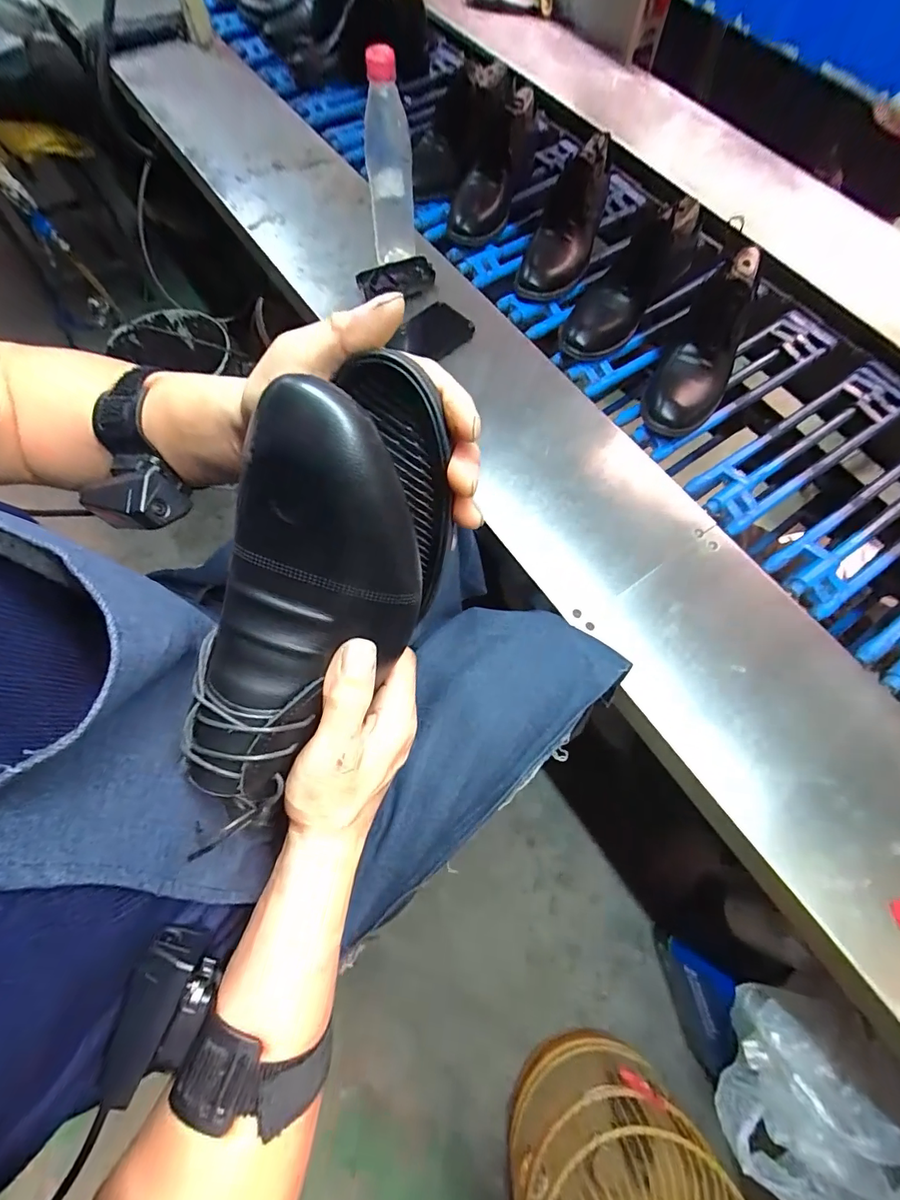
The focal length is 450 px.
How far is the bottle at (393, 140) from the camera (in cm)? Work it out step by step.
Endpoints: (383, 44), (393, 262)
Physical span ≈ 28.4 cm
Span in the image = √((393 − 383)² + (262 − 44)²) = 218 px
Depth = focal length × physical span ÷ span in the image = 450 × 28.4 ÷ 218 = 58.6 cm
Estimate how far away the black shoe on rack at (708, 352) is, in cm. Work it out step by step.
Endpoints: (760, 250), (659, 437)
Physical span ≈ 29.6 cm
Span in the image = √((760 − 659)² + (437 − 250)²) = 213 px
Depth = focal length × physical span ÷ span in the image = 450 × 29.6 ÷ 213 = 62.5 cm
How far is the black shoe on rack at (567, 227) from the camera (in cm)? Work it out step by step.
Endpoints: (607, 134), (538, 302)
Physical span ≈ 28.5 cm
Span in the image = √((607 − 538)² + (302 − 134)²) = 182 px
Depth = focal length × physical span ÷ span in the image = 450 × 28.5 ÷ 182 = 70.5 cm
